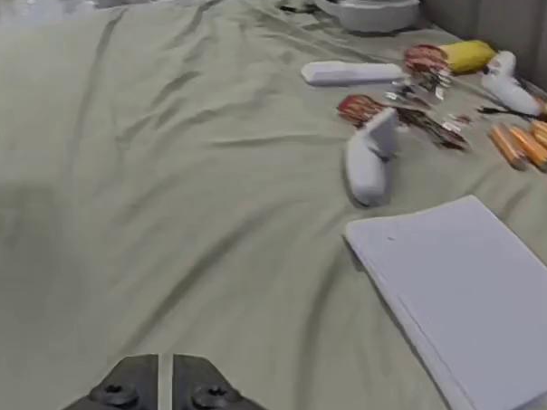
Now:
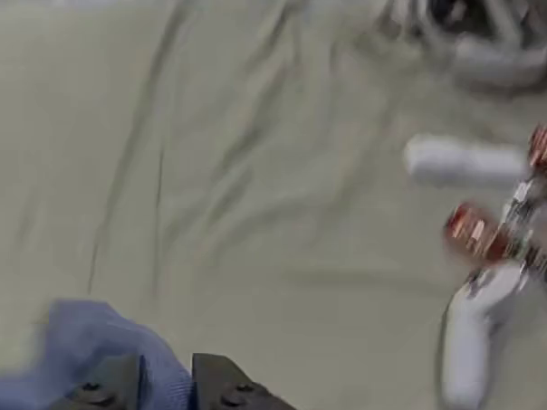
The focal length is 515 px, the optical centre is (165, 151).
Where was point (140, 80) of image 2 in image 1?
[89, 59]
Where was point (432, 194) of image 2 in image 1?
[327, 91]
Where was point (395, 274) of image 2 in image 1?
[302, 137]
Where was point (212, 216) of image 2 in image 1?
[158, 124]
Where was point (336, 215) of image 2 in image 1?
[252, 112]
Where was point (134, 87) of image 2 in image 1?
[85, 64]
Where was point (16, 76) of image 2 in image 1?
out of view
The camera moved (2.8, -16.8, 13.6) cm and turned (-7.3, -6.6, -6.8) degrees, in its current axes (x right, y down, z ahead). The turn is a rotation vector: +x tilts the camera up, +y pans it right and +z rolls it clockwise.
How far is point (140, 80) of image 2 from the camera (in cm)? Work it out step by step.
Match in image 1: (89, 59)
Lens distortion: small
Corrected for the turn = (89, 59) rotated by (7.3, 6.6, 6.8) degrees = (163, -15)
Parallax in y = -15 − 80 = -95 px
Pixels from centre = -15 − 151 = -166 px
Depth = (focal length × move down − pixels from centre × move ahead) / parallax = (515 × (-16.8) − (-166) × 13.6) / (-95) = (-8652 − (-2257.6)) / (-95) = -6394.4 / (-95) = 67.3 cm
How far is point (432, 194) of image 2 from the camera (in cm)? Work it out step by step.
Match in image 1: (327, 91)
Lens distortion: too large to triangulate
Estimated depth ≈ 47.1 cm
